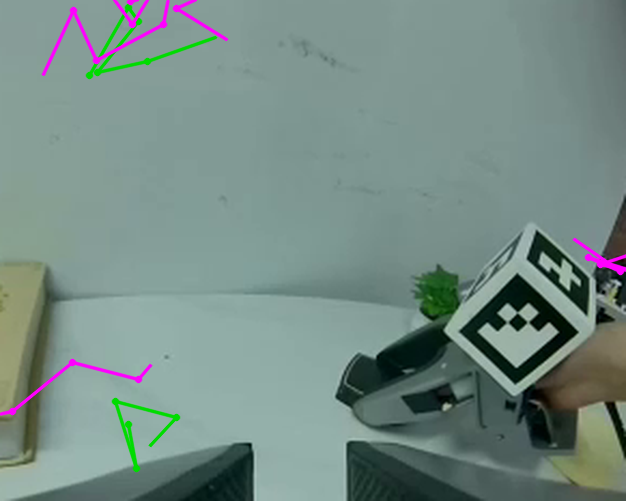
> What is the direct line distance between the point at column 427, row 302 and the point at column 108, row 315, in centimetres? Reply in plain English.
Roughly 37.1 centimetres in a straight line.
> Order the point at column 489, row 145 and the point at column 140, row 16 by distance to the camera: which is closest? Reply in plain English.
I'd say the point at column 140, row 16.
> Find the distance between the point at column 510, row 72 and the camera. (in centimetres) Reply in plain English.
Around 54.5 centimetres.
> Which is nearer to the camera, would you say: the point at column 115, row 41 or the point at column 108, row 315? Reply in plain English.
The point at column 115, row 41 sits closer.
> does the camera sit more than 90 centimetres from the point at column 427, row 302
No
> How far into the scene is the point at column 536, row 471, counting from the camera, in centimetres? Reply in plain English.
That's 23.0 centimetres.
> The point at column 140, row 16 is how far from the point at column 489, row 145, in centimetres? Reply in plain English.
roughly 60.2 centimetres
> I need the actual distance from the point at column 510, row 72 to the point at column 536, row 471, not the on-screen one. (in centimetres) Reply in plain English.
Around 66.1 centimetres, point to point.
